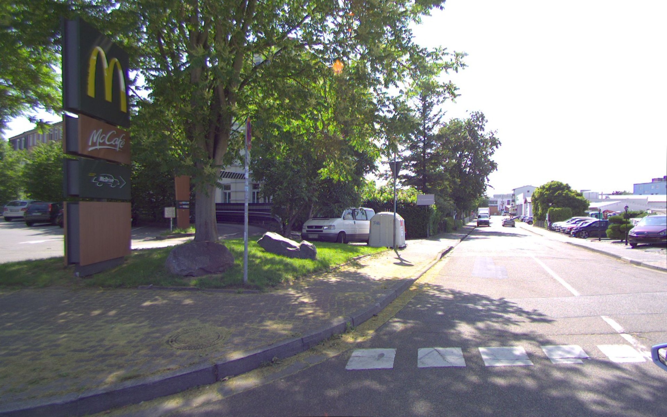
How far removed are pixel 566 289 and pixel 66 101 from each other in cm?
1009

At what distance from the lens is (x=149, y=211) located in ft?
75.3

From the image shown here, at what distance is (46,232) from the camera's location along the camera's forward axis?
16.3m

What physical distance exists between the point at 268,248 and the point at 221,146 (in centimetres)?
290

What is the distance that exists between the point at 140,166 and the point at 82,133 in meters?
14.8

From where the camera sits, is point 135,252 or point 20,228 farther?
point 20,228

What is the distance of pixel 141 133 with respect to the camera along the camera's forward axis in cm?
734

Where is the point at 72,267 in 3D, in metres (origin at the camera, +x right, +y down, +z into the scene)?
(-4.86, 1.00, 6.30)

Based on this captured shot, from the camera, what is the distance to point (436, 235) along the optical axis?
24.0 meters

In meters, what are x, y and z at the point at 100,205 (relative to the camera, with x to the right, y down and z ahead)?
(-4.48, -0.10, 6.50)

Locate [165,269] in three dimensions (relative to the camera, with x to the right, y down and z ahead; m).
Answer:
(-3.18, 1.05, 6.40)

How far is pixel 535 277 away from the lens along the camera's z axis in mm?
8458

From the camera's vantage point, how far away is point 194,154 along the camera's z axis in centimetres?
823

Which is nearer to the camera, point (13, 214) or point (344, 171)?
point (344, 171)

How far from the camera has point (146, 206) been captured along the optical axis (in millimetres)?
23032

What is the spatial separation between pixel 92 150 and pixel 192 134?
227 cm

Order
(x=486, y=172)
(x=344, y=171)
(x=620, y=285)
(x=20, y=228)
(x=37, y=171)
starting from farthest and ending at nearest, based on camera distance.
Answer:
(x=486, y=172) > (x=37, y=171) > (x=20, y=228) > (x=344, y=171) > (x=620, y=285)

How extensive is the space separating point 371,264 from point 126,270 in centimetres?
592

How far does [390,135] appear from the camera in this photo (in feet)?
29.9

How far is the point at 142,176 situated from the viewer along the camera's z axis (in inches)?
781

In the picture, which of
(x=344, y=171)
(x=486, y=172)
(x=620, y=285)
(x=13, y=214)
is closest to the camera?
(x=620, y=285)

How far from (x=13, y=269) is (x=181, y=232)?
952cm

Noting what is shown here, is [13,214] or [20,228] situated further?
[13,214]
